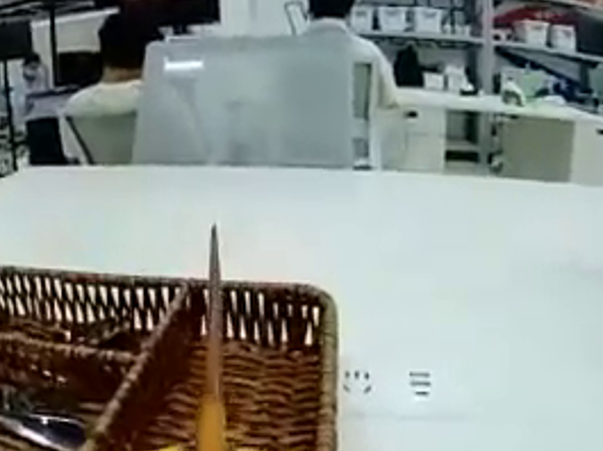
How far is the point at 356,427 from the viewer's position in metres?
0.257

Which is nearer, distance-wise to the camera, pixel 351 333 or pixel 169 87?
pixel 351 333

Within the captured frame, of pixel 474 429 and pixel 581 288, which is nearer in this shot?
pixel 474 429

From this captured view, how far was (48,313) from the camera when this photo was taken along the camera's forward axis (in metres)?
0.319

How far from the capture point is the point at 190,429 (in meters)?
0.236

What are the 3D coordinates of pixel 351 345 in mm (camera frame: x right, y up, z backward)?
(38, -85, -337)

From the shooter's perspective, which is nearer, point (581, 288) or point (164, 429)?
point (164, 429)

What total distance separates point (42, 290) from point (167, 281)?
0.103 metres

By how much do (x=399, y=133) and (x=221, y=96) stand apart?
1682 millimetres

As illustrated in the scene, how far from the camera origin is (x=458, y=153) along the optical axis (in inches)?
156.04

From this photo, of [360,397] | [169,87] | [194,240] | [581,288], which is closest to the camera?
[360,397]

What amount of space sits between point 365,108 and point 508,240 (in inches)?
60.76

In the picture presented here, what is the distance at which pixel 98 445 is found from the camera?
0.171 meters

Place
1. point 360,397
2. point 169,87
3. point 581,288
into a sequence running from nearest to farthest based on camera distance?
point 360,397 → point 581,288 → point 169,87

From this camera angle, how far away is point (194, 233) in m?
0.539

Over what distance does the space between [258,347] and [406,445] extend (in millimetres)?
120

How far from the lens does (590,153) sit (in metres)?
2.296

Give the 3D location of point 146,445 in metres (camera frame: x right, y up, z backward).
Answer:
(-0.076, -0.115, -0.221)

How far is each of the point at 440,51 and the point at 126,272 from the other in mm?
4162

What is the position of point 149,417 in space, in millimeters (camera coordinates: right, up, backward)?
(-77, -102, -229)

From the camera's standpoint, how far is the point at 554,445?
23.7 centimetres

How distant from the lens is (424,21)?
3769 mm

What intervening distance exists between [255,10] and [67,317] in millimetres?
4276
